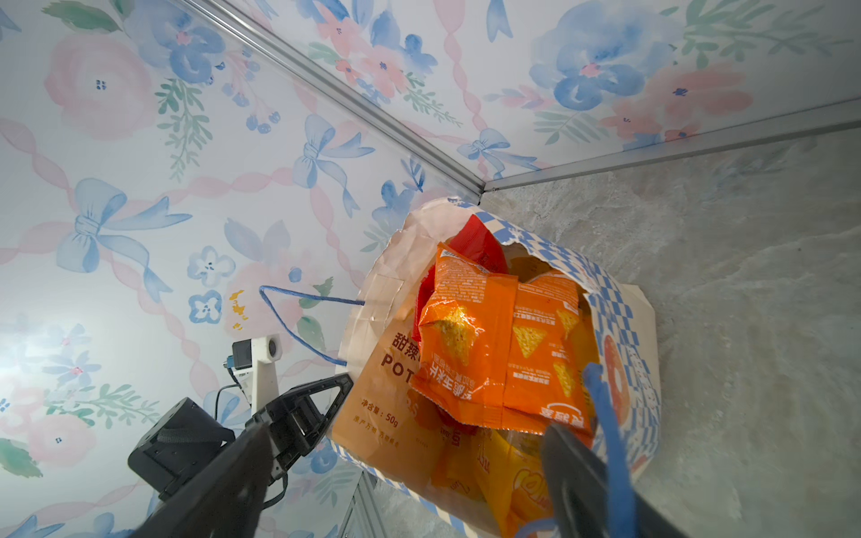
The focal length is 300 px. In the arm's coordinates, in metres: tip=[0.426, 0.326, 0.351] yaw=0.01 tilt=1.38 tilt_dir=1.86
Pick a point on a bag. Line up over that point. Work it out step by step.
Bag: pixel (387, 312)
Spot straight below the gripper: (770, 530)
Offset right in the image: about -0.173 m
Offset up in the image: about 0.186 m
Image right, in the arm's axes = (cos(yaw), sin(yaw)) = (cos(0.01), sin(0.01)) = (1.000, 0.010)
Image up, in the arm's axes = (-sin(yaw), cos(yaw)) = (-0.010, 1.000)
Move = offset right * image right + offset up * image up = -0.173 * (1.000, 0.010) + 0.186 * (-0.010, 1.000) = (-0.175, 0.184) m
Target = tip + move = (0.426, 0.326) + (-0.175, 0.184) = (0.251, 0.510) m
Distance to move = sqrt((-0.175)^2 + 0.184^2) = 0.254 m
Lined up to begin with (within 0.02 m)? 0.254 >= 0.02, so no
